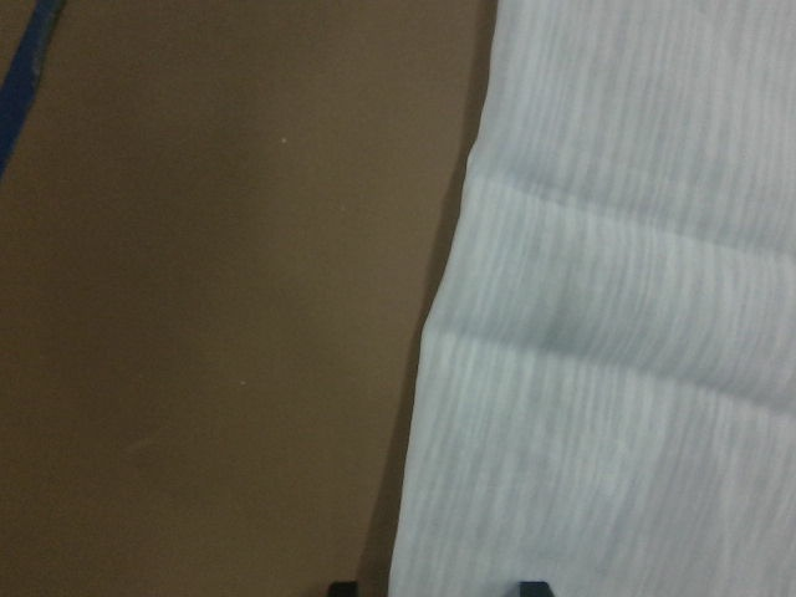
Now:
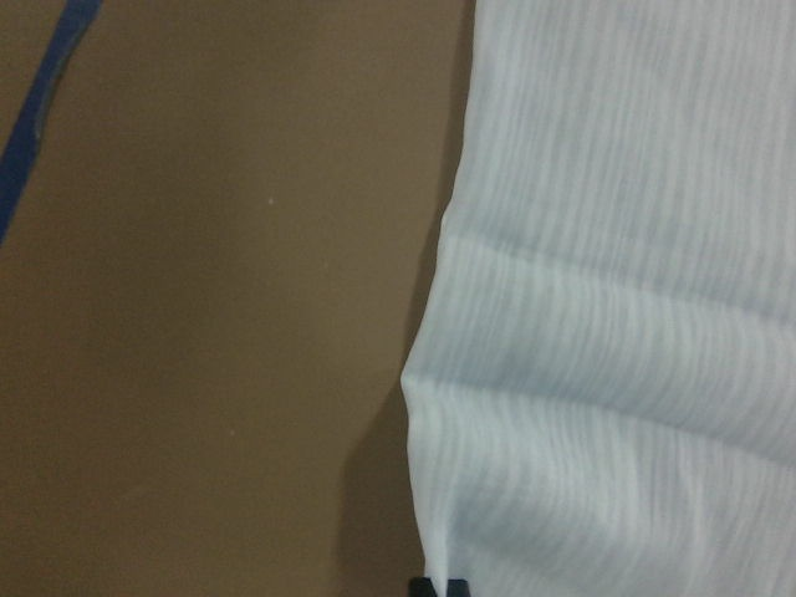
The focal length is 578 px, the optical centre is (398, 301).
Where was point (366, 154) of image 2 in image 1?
[385, 90]
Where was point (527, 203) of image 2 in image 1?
[559, 142]
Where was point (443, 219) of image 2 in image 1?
[469, 158]
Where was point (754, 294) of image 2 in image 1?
out of view
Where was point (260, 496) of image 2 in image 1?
[272, 453]
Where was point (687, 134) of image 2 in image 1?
[732, 69]
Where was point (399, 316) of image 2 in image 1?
[420, 263]
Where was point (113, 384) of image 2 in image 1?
[117, 333]
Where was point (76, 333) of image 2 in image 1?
[77, 279]
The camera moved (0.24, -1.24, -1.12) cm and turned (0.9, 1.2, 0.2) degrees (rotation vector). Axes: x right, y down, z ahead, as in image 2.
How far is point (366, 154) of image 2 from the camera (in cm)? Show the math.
Match in image 1: (385, 90)
Lens distortion: small
Corrected for the turn = (385, 90) rotated by (-0.9, -1.2, -0.2) degrees = (372, 100)
Parallax in y = 100 − 154 = -54 px
Pixels from centre = 100 − 301 = -201 px
Depth = (focal length × move down − pixels from centre × move ahead) ÷ parallax = (578 × (-1.24) − (-201) × (-1.12)) ÷ (-54) = (-716.72 − 225.12) ÷ (-54) = -941.84 ÷ (-54) = 17.4 cm
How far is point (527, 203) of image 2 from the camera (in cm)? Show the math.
Match in image 1: (559, 142)
Lens distortion: small
Corrected for the turn = (559, 142) rotated by (-0.9, -1.2, -0.2) degrees = (545, 152)
Parallax in y = 152 − 203 = -51 px
Pixels from centre = 152 − 301 = -149 px
Depth = (focal length × move down − pixels from centre × move ahead) ÷ parallax = (578 × (-1.24) − (-149) × (-1.12)) ÷ (-51) = (-716.72 − 166.88) ÷ (-51) = -883.6 ÷ (-51) = 17.3 cm
